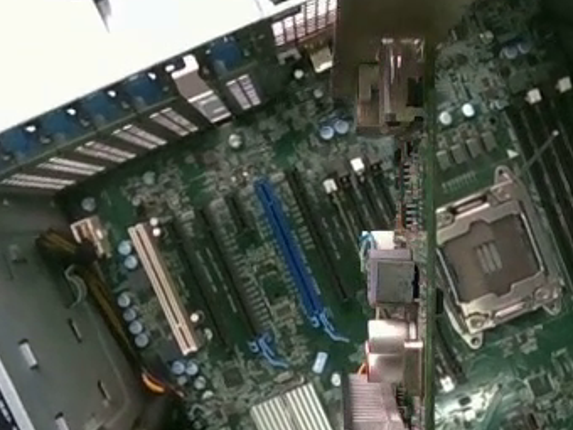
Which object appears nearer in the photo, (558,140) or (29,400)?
(29,400)

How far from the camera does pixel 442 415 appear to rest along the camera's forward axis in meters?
0.419

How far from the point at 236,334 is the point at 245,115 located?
0.455 ft

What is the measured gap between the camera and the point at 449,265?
0.416 metres

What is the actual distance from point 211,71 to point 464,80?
0.179m

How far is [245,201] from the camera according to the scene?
425 mm

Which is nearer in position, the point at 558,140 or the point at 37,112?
the point at 37,112

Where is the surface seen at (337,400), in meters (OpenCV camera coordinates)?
(0.033, 0.120, 0.420)

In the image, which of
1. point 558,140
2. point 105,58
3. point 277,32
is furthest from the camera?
point 558,140

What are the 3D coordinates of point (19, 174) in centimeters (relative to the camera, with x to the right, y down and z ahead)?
(-13.0, -1.9, 33.8)

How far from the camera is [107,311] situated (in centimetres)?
41.6

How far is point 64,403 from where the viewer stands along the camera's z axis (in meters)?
0.323

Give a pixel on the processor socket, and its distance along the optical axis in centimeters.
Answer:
(484, 257), 41.6 centimeters

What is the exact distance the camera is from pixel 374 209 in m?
0.419

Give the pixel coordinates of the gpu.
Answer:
(415, 371)

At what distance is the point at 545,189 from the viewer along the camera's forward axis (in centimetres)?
41.5

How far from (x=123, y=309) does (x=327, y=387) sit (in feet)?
0.456

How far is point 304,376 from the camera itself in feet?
1.383

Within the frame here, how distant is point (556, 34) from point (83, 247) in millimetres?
313
